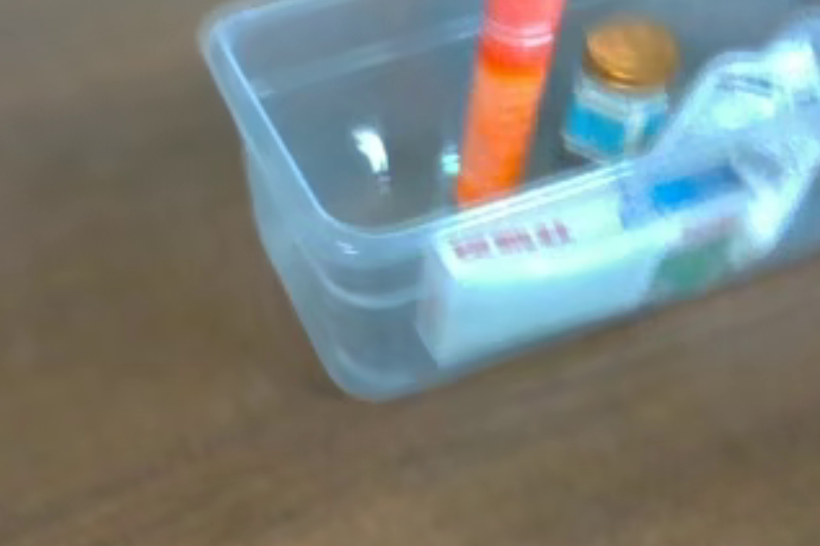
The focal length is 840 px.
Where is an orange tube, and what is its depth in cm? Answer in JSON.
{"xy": [495, 159], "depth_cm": 35.1}
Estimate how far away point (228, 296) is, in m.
0.367
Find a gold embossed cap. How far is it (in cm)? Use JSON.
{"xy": [629, 42], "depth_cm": 36.5}
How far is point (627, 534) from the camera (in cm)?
29.5
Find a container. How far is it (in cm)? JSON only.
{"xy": [340, 55], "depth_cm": 33.3}
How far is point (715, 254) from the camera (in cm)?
32.7
